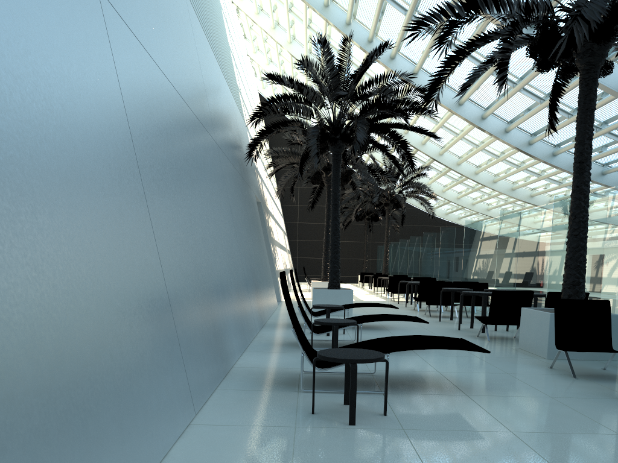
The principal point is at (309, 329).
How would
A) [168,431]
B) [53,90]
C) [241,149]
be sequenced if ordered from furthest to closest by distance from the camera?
[241,149], [168,431], [53,90]

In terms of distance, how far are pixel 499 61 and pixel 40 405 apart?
689 centimetres

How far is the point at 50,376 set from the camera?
214 cm

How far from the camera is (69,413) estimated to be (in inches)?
87.9

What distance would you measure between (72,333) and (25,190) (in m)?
0.65

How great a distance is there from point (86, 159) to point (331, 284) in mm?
10573

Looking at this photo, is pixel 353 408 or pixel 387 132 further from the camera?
pixel 387 132

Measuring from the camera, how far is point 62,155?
2.67m

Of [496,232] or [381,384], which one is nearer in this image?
[381,384]

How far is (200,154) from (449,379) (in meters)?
4.28

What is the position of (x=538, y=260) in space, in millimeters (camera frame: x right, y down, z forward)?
(5065, -1518, 11636)

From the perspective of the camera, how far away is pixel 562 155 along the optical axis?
1875 cm

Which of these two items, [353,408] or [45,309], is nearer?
[45,309]

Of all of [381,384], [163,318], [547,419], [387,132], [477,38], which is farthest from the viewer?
[387,132]

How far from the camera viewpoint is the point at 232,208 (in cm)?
912

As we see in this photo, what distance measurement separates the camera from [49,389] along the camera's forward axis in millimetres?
2117

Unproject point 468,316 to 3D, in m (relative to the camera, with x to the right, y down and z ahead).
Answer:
(4.11, -0.32, 13.58)

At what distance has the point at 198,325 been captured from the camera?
4924mm

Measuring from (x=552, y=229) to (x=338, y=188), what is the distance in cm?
531

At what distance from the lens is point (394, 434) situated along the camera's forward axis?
3.87 meters

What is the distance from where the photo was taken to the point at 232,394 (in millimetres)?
4933

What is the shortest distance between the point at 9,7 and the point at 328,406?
11.3 feet

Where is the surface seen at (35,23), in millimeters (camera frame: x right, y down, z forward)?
(-1384, -1549, 2660)
